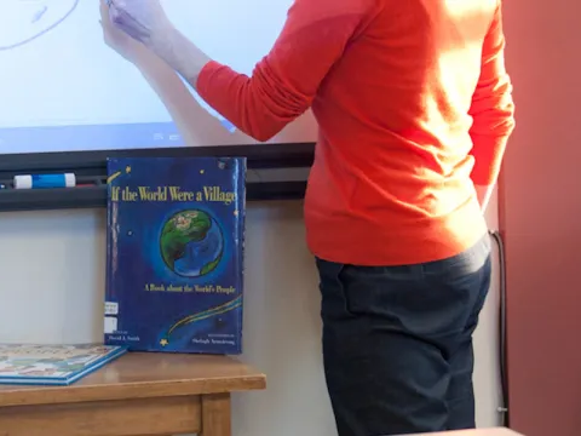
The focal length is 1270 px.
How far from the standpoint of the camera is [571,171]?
257cm

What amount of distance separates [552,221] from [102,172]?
89 cm

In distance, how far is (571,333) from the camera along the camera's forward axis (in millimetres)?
2604

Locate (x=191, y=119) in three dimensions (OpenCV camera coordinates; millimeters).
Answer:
(-186, -186, 2401)

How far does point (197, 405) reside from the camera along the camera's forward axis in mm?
2133

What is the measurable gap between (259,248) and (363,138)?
512mm

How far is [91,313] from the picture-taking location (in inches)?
95.6

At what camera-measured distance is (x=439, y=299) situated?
6.87 ft

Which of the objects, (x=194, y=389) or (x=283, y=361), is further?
(x=283, y=361)

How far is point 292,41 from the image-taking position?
2.00m

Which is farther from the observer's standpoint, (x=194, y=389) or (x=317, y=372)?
(x=317, y=372)

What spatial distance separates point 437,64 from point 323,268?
0.40m

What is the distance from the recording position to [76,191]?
2335 mm

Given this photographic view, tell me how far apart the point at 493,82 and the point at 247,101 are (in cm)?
44

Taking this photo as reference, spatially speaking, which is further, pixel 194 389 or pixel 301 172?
pixel 301 172

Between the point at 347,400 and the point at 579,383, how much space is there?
677 millimetres

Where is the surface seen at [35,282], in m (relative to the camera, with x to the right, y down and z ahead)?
(-0.48, 0.12, 2.39)

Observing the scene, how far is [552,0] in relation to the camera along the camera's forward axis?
252 centimetres

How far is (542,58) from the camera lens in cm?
252

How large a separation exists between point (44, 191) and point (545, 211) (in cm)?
98

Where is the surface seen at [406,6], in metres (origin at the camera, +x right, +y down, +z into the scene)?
(0.17, -0.32, 1.97)
